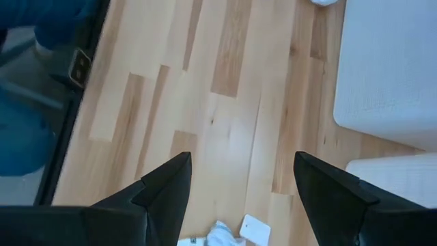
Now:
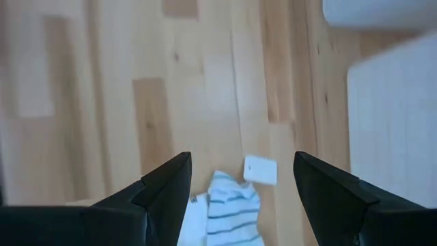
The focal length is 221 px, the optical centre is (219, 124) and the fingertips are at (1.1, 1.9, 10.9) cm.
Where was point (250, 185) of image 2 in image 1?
[243, 242]
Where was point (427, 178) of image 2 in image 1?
out of view
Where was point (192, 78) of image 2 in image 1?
[219, 140]
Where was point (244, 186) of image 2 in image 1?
[238, 241]
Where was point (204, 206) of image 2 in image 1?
out of view
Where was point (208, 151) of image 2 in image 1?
[216, 202]
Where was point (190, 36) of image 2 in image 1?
[226, 109]
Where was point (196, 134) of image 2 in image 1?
[210, 185]
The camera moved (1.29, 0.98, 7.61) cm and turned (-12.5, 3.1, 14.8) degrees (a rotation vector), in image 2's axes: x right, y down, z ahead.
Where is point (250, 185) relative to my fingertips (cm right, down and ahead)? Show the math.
In image 1: (243, 242)
Lens distortion: small
With the camera's turn undone = (243, 242) rotated by (12.5, -3.1, -14.8) degrees = (250, 178)
Disparity in y = 178 - 185 = -7 px, too small to triangulate
Estimated depth ≈ 31.2 cm
Right of the camera = (x - centre x) * depth / focal length = (250 - 219) * 31.2 / 221 = 4.4 cm
Down from the camera = (y - centre y) * depth / focal length = (185 - 124) * 31.2 / 221 = 8.6 cm
From the fingertips = (right, down, depth) - fingertips = (4.4, 8.6, 31.2) - (1.1, 1.9, 10.9) = (3.3, 6.7, 20.3) cm
If I closed now, would that point be between the fingertips? no
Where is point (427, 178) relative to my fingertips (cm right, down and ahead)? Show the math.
In image 1: out of view, so can't triangulate
Estimated depth ≈ 23.9 cm
Right of the camera ≈ 22.9 cm
Down from the camera ≈ 5.9 cm
From the fingertips = (right, down, depth) - fingertips = (22.9, 5.9, 23.9) - (1.1, 1.9, 10.9) = (21.8, 4.0, 13.0) cm
If I closed now, would that point be between the fingertips? no
